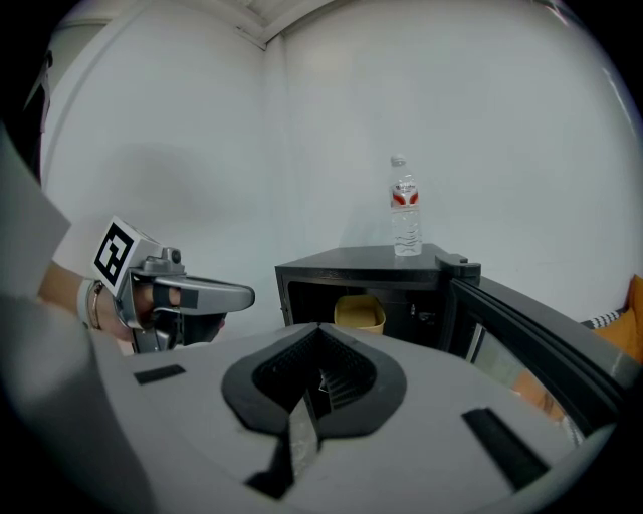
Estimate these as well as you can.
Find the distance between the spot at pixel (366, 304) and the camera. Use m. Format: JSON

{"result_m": 0.425}

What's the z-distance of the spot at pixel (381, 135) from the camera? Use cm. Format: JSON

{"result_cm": 46.4}

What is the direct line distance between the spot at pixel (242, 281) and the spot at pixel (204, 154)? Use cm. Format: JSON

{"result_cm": 55.4}

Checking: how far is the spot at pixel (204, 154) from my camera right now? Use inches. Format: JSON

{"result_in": 17.6}

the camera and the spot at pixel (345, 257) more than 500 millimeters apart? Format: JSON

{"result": false}

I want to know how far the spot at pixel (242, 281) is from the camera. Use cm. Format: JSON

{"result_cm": 60.2}

